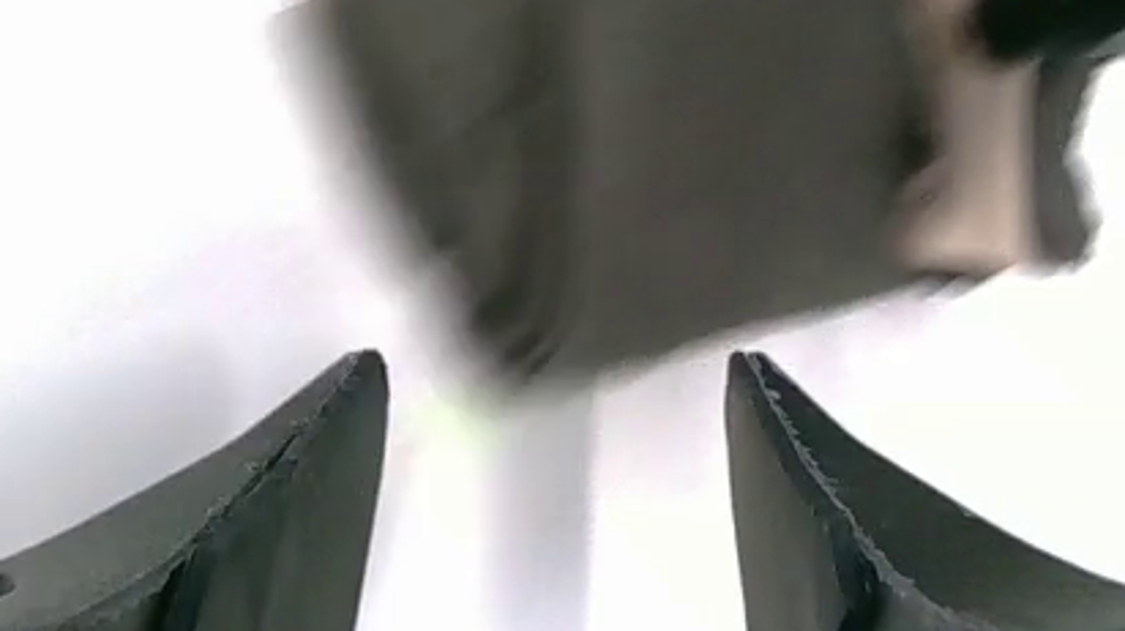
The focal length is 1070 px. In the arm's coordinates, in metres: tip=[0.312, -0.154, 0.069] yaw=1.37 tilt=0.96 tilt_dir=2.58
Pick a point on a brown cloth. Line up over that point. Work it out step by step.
Brown cloth: at (643, 94)
Spot straight below the gripper: (434, 334)
Error right in the image ≈ 0.041 m
Error up in the image ≈ 0.047 m
Image right, in the arm's axes = (cos(yaw), sin(yaw)) = (cos(1.37), sin(1.37)) = (0.199, 0.980)
Image up, in the arm's axes = (-sin(yaw), cos(yaw)) = (-0.980, 0.199)
Move = error right × image right + error up × image up = 0.041 × (0.199, 0.980) + 0.047 × (-0.980, 0.199) = (-0.038, 0.050) m
New position = tip + move = (0.312, -0.154) + (-0.038, 0.050) = (0.274, -0.104) m
Length of the move = √((-0.038)² + 0.050²) = 0.063 m
Lined up to begin with (within 0.02 m)? 0.063 ≥ 0.02, so no
